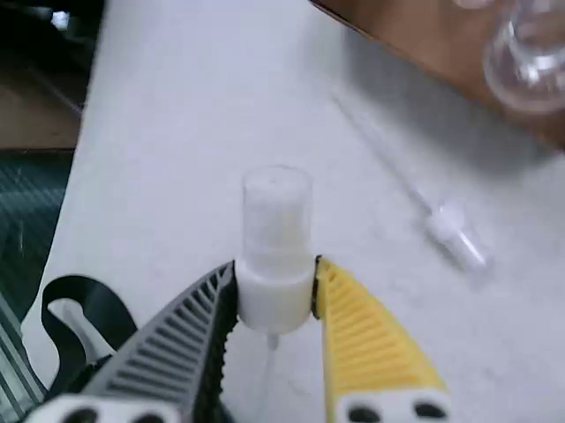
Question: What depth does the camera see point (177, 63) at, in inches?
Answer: Looks like 12.3in.

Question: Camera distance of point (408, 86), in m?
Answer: Point (408, 86) sits about 0.234m away.

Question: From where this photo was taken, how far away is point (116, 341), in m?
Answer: It's roughly 0.413m from the lens.

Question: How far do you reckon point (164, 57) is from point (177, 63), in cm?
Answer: I get 1.3cm.

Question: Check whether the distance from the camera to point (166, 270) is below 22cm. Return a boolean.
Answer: False

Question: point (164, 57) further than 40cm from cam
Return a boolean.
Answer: False

